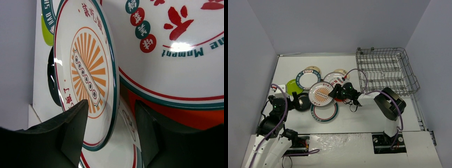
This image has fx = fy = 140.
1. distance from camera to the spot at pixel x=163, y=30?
12.6 cm
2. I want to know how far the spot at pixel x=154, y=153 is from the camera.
8.0 cm
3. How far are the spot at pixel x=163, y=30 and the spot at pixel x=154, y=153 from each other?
10.4 cm
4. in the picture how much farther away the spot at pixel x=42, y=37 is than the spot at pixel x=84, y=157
16.2 cm
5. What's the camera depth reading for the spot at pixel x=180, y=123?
8.1 cm
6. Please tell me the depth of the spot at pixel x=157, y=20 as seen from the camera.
12.9 cm
